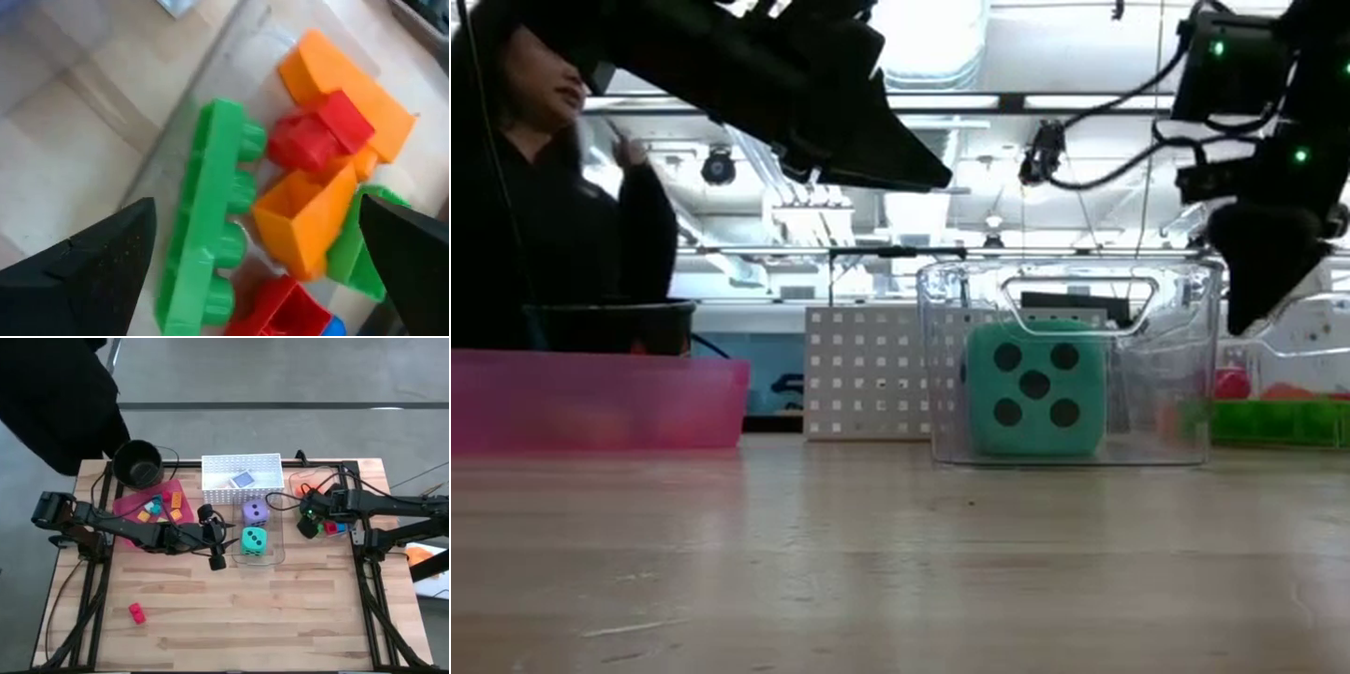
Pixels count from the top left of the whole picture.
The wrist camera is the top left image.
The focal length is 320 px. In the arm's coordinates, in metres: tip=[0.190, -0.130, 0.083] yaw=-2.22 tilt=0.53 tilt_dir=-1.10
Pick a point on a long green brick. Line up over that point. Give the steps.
Long green brick: at (209, 220)
Where the gripper would land: (225, 208)
Gap right in the picture ≈ -0.010 m
Gap up in the picture ≈ -0.007 m
Picture right, in the arm's axes = (cos(yaw), sin(yaw)) = (cos(-2.22), sin(-2.22)) = (-0.605, -0.797)
Picture up, in the arm's axes = (-sin(yaw), cos(yaw)) = (0.797, -0.605)
Move = gap right × picture right + gap up × picture up = -0.010 × (-0.605, -0.797) + (-0.007) × (0.797, -0.605) = (0.000, 0.012) m
New position = tip + move = (0.190, -0.130) + (0.000, 0.012) = (0.190, -0.118) m
Distance to move = √(0.000² + 0.012²) = 0.012 m
Lined up before the move (within 0.02 m)? 0.012 < 0.02, so yes
